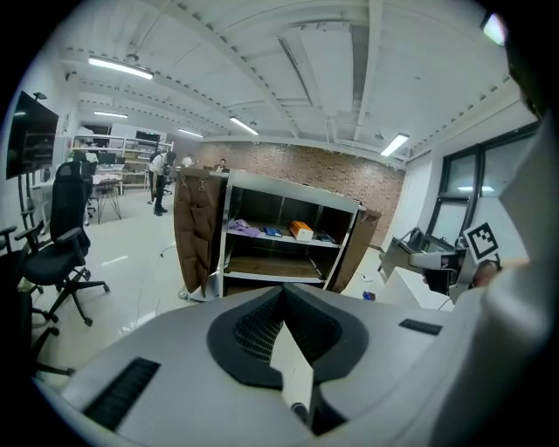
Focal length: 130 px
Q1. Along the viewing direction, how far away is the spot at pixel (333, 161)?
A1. 3.54 m

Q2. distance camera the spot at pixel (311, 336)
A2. 0.07 m

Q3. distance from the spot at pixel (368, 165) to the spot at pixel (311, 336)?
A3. 4.37 m

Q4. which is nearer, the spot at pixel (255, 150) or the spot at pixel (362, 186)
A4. the spot at pixel (362, 186)

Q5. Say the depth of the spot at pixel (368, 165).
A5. 3.22 m

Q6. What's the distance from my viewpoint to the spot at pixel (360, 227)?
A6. 0.83 m

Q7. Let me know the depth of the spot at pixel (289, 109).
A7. 2.54 m

